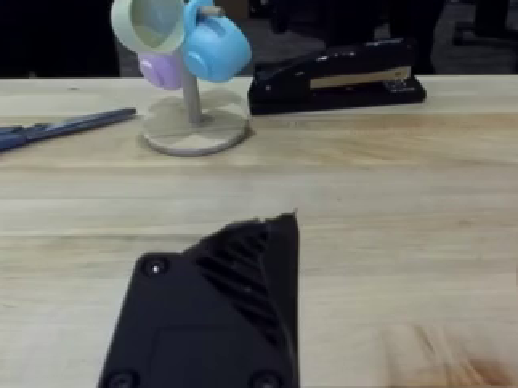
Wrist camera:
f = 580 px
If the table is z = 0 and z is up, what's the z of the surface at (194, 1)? 0.133 metres.
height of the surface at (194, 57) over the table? 0.094 metres.
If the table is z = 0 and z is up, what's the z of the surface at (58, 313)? 0.000 metres.
